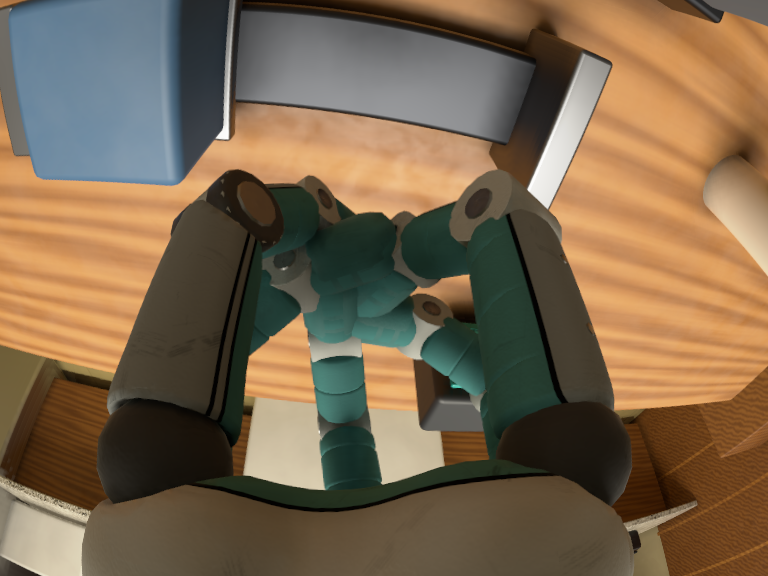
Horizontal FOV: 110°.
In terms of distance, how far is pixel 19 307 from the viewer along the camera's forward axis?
15.86 inches

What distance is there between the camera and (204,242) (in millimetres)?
60

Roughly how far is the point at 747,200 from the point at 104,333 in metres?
0.75

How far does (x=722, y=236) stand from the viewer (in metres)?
0.36

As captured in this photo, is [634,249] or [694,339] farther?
[694,339]

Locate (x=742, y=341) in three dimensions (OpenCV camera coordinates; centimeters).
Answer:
(67.1, 10.0, 52.9)

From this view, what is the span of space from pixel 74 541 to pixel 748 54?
2.66 meters

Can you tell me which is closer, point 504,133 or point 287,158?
point 504,133

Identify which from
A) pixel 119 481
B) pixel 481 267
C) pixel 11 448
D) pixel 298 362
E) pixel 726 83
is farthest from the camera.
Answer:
pixel 11 448

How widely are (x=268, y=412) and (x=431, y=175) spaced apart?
190.8 cm

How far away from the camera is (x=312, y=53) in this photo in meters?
0.22

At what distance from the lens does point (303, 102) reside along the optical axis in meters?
0.24

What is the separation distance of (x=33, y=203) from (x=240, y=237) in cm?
42.2

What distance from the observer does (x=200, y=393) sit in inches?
1.76

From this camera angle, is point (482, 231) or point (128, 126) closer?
point (482, 231)

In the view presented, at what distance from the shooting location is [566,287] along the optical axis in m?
0.06

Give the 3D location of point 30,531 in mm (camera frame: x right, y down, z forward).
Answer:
(-1861, 1282, 1219)

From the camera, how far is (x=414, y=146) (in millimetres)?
296

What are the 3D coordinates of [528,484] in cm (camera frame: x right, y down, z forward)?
(1.4, 1.9, 3.5)

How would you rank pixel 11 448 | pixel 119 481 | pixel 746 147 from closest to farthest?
pixel 119 481
pixel 746 147
pixel 11 448

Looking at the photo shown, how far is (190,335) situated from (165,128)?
0.16 m

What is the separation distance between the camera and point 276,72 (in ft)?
0.74

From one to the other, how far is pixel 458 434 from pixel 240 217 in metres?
2.40
